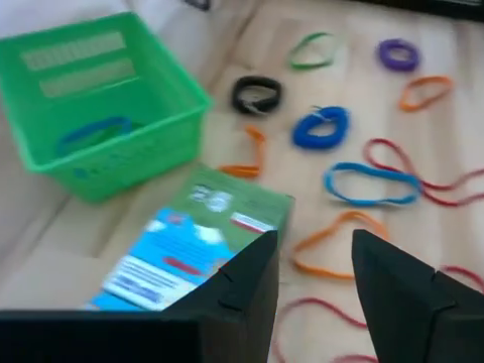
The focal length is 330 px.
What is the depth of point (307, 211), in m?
0.24
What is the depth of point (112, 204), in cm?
22.9
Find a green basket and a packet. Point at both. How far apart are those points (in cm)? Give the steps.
Green basket: at (154, 111), depth ≈ 28.7 cm
Packet: at (190, 242), depth ≈ 18.5 cm
Gap across the image ≈ 11.6 cm
Depth gap = 28.7 − 18.5 = 10.2 cm
Straight-line distance = √(gap across the image² + depth gap²) = √(11.6² + 10.2²) = 15.4 cm
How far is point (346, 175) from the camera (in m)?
0.26
